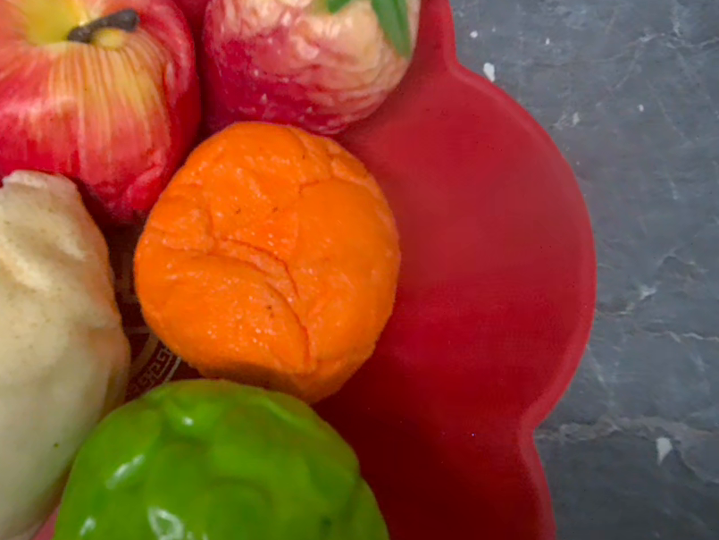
From the surface at (x=573, y=40) to the surface at (x=435, y=507) it is 0.168 m.
As far as I can tell, the surface at (x=497, y=403) is 0.148 m from the camera.
In camera coordinates, the surface at (x=435, y=507) has a depth of 0.147 m.
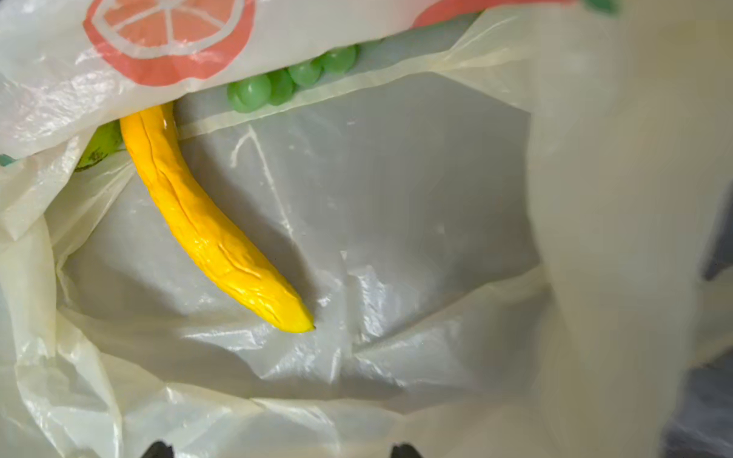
From the surface at (x=66, y=371) to the surface at (x=65, y=403) it is 0.013 m.
As far as I can tell, the surface at (x=357, y=120) is 0.224 m from the camera.
In camera coordinates, the surface at (x=66, y=371) has a depth of 0.166 m.
